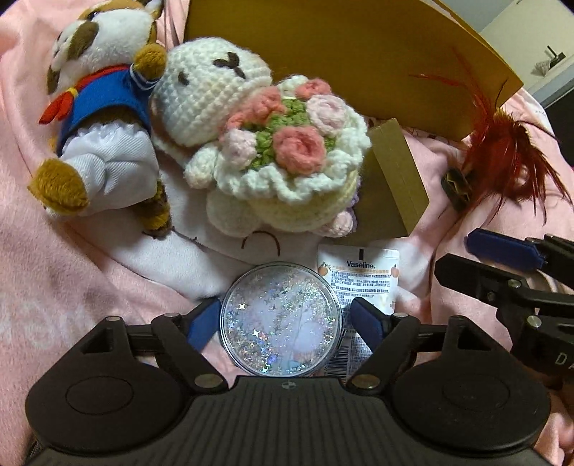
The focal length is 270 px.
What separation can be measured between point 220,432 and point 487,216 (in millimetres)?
216

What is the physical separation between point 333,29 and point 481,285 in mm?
167

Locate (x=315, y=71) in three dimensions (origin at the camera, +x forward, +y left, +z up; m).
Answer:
(0.158, -0.019, 0.116)

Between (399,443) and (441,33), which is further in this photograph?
(441,33)

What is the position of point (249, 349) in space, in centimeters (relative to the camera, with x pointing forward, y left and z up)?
(13.2, 2.0, -5.8)

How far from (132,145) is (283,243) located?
10.3 centimetres

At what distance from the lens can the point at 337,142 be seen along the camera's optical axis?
9.3 centimetres

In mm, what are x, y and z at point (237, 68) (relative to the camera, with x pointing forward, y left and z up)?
(91, 20, 69)

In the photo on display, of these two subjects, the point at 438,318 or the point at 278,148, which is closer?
the point at 278,148

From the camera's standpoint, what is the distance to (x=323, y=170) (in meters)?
0.090

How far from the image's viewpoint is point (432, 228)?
187mm

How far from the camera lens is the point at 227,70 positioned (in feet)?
0.293

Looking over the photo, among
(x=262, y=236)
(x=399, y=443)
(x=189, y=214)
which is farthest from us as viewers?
(x=262, y=236)

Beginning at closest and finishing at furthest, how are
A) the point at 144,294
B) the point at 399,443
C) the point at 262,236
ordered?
the point at 399,443
the point at 144,294
the point at 262,236

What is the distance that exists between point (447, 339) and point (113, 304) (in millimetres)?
126

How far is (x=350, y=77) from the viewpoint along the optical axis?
0.166m

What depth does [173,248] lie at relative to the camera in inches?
5.24

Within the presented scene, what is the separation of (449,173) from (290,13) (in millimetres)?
178

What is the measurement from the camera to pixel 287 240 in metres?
0.161

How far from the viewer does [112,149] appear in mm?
73

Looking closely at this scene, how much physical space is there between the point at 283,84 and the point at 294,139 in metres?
0.037

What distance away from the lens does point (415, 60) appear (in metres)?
0.147

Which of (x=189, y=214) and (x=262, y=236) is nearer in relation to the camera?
(x=189, y=214)
